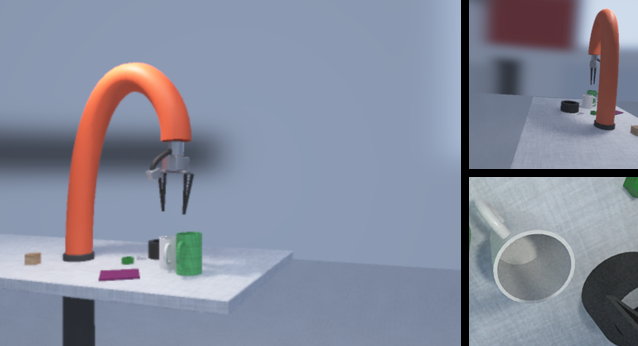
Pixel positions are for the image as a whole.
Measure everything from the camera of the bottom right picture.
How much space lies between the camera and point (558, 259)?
21.4 centimetres

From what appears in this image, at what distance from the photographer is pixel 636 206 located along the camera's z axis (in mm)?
277

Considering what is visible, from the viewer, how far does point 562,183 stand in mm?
239

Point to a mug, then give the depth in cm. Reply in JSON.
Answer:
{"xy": [527, 256], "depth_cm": 25.6}

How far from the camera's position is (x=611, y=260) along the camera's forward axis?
0.945 ft

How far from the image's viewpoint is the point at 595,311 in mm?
273

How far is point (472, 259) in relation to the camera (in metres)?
0.239

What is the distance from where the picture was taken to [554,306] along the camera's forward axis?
30.2 centimetres
